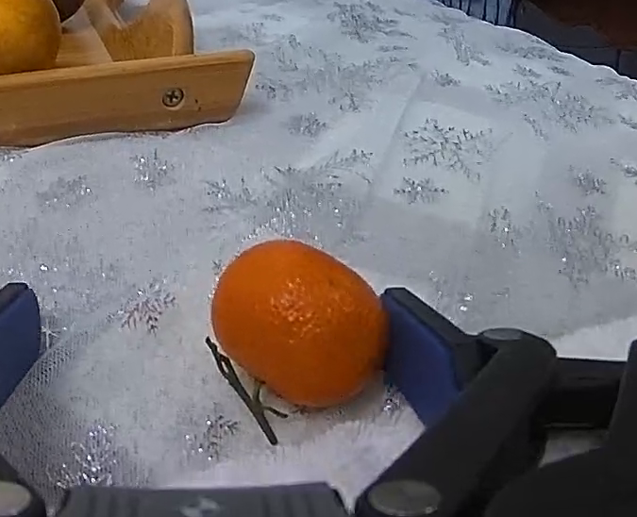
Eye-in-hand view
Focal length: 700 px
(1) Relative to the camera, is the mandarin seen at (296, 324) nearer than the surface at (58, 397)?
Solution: yes
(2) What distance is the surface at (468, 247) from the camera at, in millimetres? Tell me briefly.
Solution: From the viewpoint of this photo, the surface at (468, 247) is 209mm away.
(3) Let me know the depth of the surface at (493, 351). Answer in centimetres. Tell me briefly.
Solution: The surface at (493, 351) has a depth from the camera of 10.2cm.
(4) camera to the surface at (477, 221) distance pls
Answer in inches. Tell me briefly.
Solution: The distance between the lens and the surface at (477, 221) is 8.7in.
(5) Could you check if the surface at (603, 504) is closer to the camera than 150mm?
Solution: yes
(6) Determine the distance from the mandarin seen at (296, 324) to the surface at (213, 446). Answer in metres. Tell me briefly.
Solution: Going straight from the mandarin seen at (296, 324) to the surface at (213, 446) covers 0.036m.
